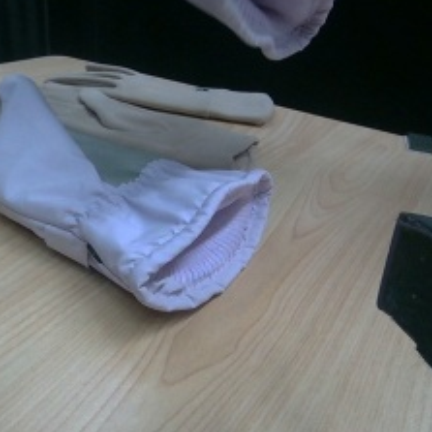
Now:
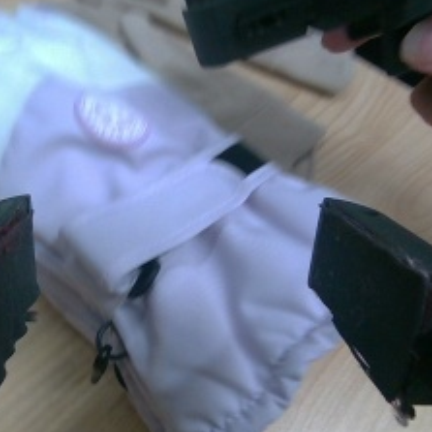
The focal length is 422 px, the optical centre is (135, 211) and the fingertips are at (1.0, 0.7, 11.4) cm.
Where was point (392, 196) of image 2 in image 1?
[324, 173]
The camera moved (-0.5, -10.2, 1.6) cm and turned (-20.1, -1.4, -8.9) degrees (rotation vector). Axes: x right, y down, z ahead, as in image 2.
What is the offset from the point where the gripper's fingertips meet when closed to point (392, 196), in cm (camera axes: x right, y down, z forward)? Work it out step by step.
Same point in image 1: (324, 173)
Lens distortion: small
With the camera's turn undone = (324, 173) rotated by (20.1, 1.4, 8.9) degrees = (370, 47)
Disparity in y = 47 − 196 = -149 px
Pixels from centre = 47 − 211 = -164 px
Depth = (focal length × move down − pixels from centre × move ahead) ÷ disparity = (422 × (-10.2) − (-164) × 1.6) ÷ (-149) = (-4304.4 − (-262.4)) ÷ (-149) = -4042 ÷ (-149) = 27.1 cm
Right of the camera = (x − centre x) × depth ÷ focal length = (392 − 135) × 27.1 ÷ 422 = 16.5 cm
Down from the camera = (y − centre y) × depth ÷ focal length = (196 − 211) × 27.1 ÷ 422 = -1.0 cm
From the fingertips = (right, down, depth) − fingertips = (16.5, -1.0, 27.1) − (1.0, 0.7, 11.4) = (15.5, -1.7, 15.7) cm
Would the fingertips close on that exact spot? no
